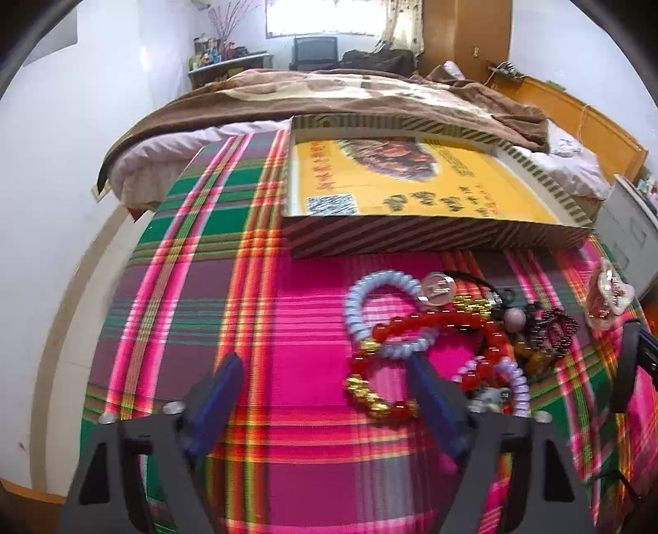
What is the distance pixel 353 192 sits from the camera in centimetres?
20.7

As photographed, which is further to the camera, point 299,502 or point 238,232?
point 238,232

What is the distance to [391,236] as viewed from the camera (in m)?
0.152

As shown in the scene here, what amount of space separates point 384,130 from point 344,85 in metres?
0.811

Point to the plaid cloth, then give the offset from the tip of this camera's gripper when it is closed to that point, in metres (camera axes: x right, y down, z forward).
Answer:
(288, 328), offset (-0.020, -0.012, 0.004)

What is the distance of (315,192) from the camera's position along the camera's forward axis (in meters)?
0.209

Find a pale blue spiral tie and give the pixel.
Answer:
(358, 304)

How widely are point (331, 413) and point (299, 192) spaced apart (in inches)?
7.01

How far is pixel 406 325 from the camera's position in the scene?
0.126m

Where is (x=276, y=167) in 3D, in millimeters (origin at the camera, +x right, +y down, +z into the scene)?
(-54, -130, 248)

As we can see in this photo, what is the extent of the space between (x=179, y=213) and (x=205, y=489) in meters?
0.223

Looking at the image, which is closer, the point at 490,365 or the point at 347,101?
the point at 490,365

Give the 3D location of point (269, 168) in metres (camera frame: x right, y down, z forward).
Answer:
(-0.062, -0.129, 0.247)

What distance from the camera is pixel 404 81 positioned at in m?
1.301

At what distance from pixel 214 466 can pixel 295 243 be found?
5.22 inches

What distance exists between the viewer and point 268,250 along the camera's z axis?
0.558 ft

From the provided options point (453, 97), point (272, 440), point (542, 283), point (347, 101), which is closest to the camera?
point (272, 440)

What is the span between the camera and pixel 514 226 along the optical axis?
146mm

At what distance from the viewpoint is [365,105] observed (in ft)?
1.932
